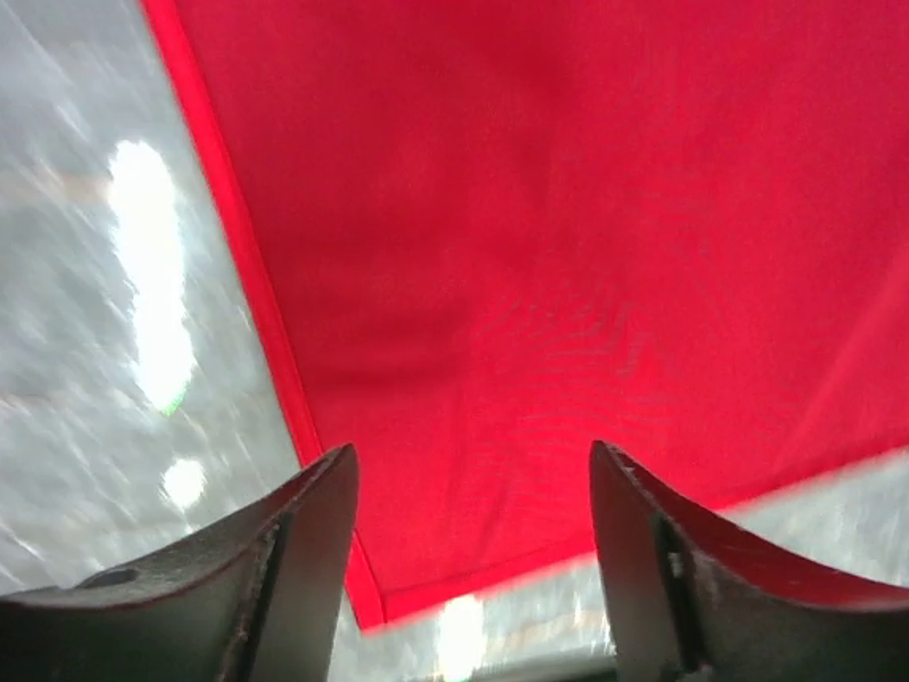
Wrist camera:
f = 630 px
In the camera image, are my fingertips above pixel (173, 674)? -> yes
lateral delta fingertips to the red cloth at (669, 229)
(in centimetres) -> 6.5 centimetres right
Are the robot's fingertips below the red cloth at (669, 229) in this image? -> yes
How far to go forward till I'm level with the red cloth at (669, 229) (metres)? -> 0.089 metres
